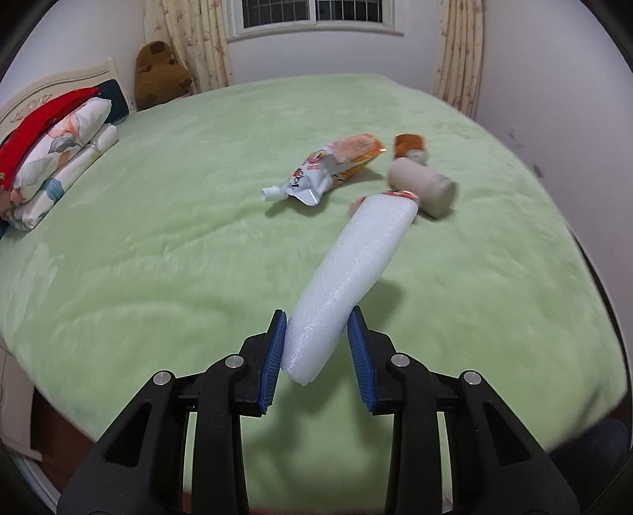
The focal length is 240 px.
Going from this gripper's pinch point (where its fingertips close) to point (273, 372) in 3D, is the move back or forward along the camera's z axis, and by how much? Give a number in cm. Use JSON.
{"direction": "back", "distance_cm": 4.7}

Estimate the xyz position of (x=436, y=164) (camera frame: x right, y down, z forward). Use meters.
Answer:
(0.190, -0.149, 0.340)

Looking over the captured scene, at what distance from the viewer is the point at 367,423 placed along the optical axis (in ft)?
0.412

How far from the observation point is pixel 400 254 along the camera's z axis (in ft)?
0.712

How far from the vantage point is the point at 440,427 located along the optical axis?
106 mm

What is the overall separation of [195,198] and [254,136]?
9.31 inches

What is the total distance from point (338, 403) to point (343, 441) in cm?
2.7

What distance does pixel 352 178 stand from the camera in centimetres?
31.1

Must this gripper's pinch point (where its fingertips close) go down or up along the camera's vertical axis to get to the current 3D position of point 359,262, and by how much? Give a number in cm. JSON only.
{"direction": "up", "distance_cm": 3.2}

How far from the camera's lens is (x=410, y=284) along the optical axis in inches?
7.62

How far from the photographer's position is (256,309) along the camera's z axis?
185mm

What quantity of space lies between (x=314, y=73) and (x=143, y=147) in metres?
1.759

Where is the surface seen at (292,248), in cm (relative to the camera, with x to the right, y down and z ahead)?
(-2.5, -0.8, 23.0)

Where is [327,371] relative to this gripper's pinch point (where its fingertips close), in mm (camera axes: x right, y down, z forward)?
(6, 41, 20)

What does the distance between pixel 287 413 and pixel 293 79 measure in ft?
4.821

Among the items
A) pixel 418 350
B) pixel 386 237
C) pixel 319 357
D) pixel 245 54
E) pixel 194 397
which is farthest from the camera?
pixel 245 54

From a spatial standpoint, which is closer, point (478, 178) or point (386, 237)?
point (386, 237)

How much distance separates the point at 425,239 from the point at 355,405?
170 millimetres

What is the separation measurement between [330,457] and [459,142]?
22.13 inches

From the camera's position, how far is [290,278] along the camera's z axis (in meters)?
0.205

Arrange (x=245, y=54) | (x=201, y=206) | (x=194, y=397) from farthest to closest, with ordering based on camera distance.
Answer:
(x=245, y=54)
(x=201, y=206)
(x=194, y=397)

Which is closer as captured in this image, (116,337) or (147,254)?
(116,337)

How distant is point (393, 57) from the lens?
1520 millimetres

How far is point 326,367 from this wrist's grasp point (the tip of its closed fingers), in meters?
0.045

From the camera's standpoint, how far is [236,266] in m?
0.218

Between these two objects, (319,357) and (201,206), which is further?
(201,206)

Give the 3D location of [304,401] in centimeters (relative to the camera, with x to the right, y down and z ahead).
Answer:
(-0.9, 9.3, 13.8)
